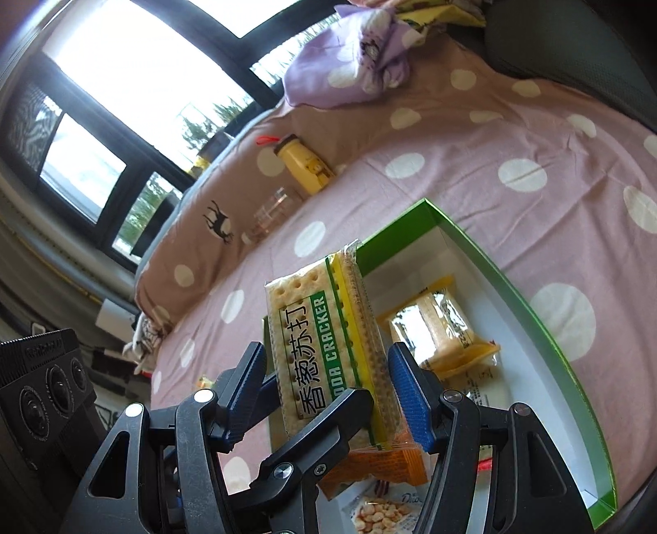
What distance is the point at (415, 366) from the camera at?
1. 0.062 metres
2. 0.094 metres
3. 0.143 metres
2
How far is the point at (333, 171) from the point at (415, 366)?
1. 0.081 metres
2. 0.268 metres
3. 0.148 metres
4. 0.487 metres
4
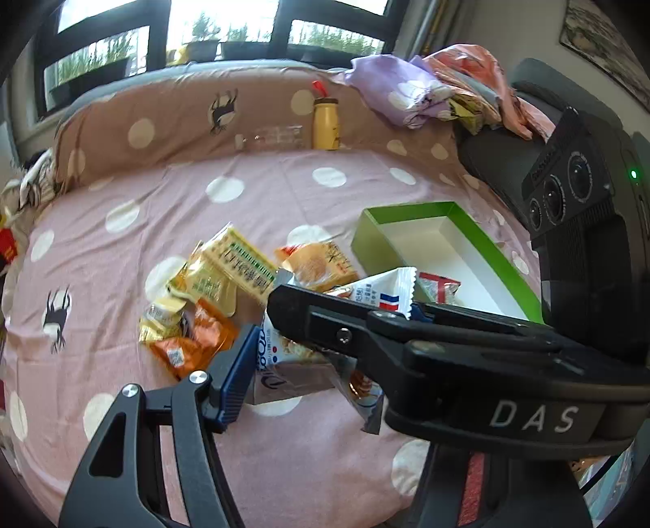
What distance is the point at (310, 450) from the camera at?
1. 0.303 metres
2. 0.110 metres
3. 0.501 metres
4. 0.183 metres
4
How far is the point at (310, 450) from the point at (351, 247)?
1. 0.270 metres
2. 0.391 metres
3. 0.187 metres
1
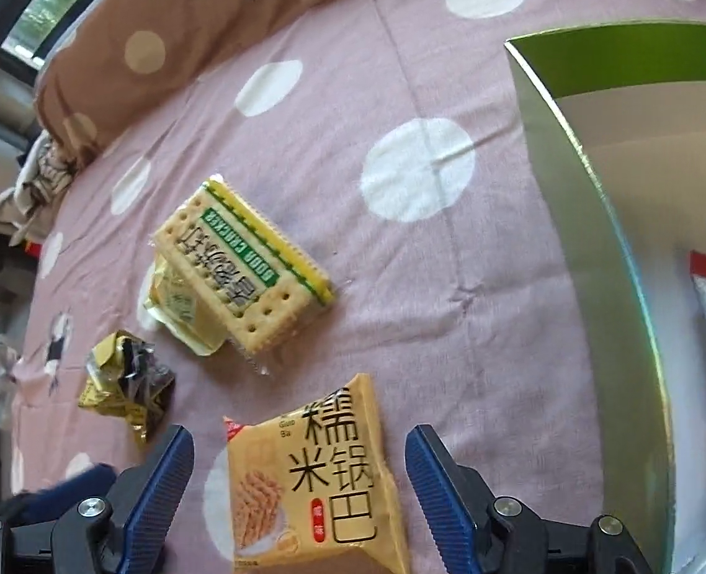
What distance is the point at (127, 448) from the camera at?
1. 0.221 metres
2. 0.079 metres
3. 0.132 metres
1
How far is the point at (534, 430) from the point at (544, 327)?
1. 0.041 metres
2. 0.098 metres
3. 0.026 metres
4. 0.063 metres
1
